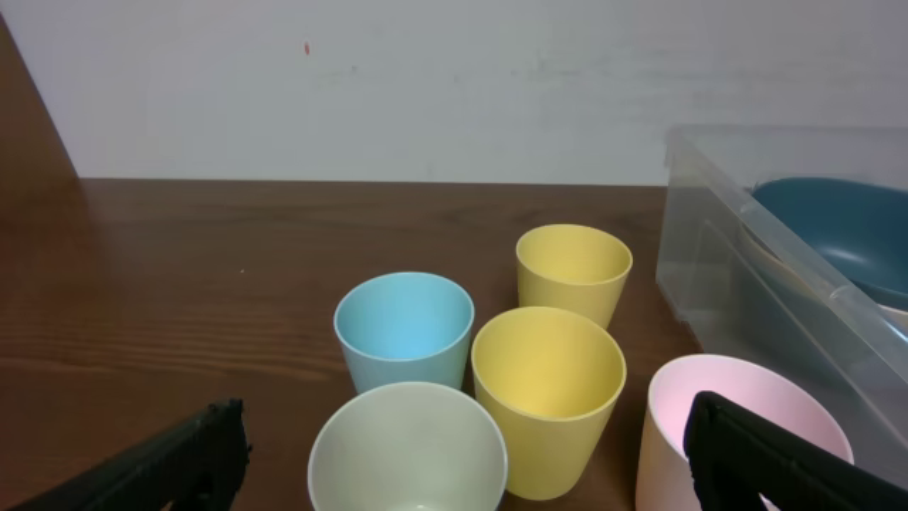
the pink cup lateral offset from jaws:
14.2 cm right
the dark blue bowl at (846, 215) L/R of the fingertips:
right
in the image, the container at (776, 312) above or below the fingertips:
above
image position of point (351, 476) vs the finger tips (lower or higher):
lower
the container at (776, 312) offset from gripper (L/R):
16.9 cm right
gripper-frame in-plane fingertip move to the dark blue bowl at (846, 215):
31.7 cm right, then 6.1 cm down
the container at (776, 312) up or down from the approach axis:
down
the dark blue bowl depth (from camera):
37.1 cm
